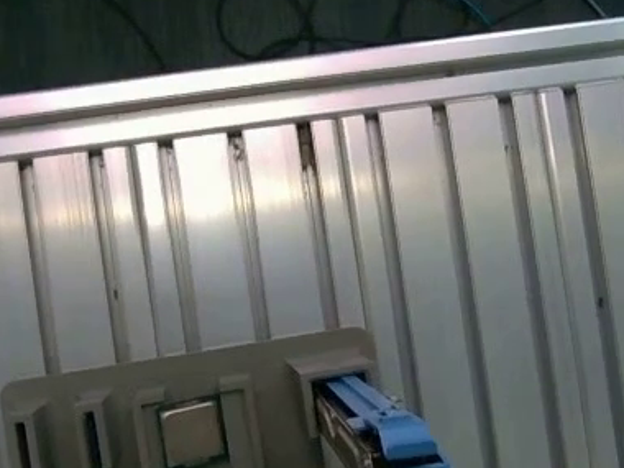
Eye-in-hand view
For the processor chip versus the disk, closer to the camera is the disk.
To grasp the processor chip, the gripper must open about 3.2 centimetres.
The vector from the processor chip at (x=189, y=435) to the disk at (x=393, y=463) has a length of 15.9 centimetres.
